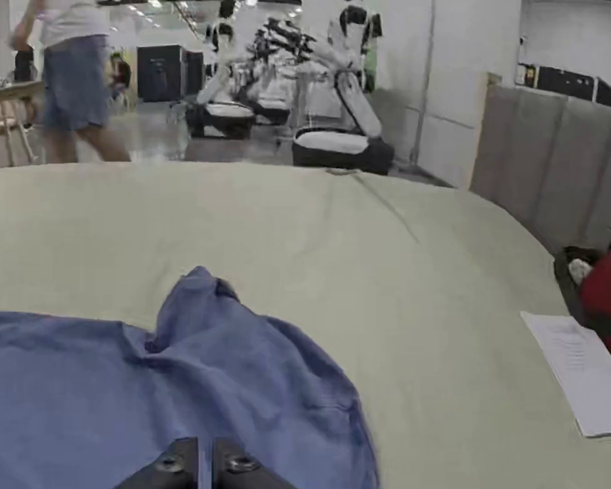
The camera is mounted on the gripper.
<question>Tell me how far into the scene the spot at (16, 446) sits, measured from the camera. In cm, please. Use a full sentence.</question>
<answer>The z-distance from the camera to the spot at (16, 446) is 16.7 centimetres.</answer>
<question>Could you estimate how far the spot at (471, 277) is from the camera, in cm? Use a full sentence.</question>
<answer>The spot at (471, 277) appears at a camera distance of 53.5 centimetres.</answer>
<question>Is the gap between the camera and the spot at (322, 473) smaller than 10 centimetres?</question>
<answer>no</answer>
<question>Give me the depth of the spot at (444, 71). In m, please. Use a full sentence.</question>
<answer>The spot at (444, 71) is at a depth of 2.727 metres.</answer>
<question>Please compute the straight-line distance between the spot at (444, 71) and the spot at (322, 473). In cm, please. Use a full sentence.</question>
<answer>Measured point to point, the spot at (444, 71) and the spot at (322, 473) are 321.7 centimetres apart.</answer>
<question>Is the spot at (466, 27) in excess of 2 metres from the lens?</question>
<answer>yes</answer>
